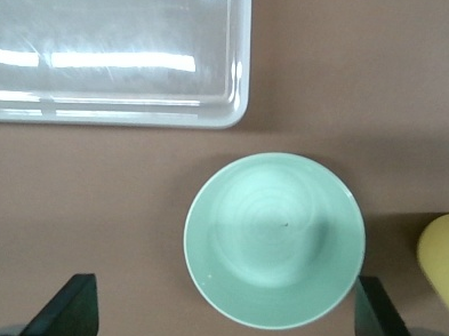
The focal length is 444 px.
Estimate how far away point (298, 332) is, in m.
0.336
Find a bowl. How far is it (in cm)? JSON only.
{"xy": [273, 239], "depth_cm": 33.1}
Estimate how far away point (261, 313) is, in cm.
29.9
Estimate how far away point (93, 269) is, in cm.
33.2
